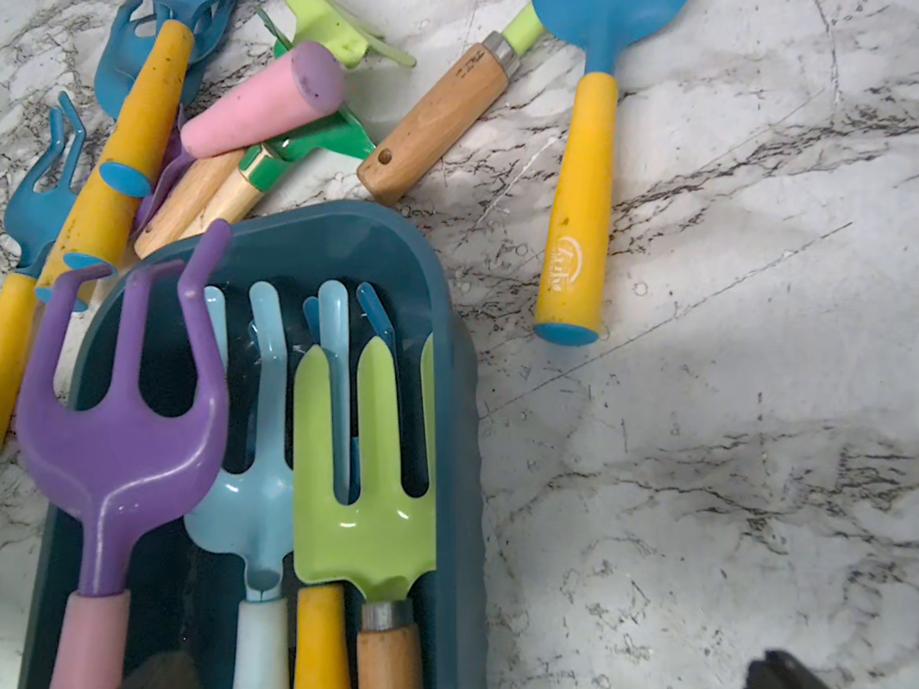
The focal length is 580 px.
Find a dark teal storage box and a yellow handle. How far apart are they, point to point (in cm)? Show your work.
Dark teal storage box: at (349, 241), depth ~ 22.2 cm
Yellow handle: at (579, 226), depth ~ 22.2 cm
Gap in the image plane ~ 8.8 cm
Depth gap = 22.2 - 22.2 = 0.0 cm
Total distance = sqrt(gap in the image plane**2 + depth gap**2) = sqrt(8.8**2 + 0.0**2) = 8.8 cm
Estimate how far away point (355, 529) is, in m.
0.224
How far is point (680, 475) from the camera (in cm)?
21.1
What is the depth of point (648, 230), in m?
0.240
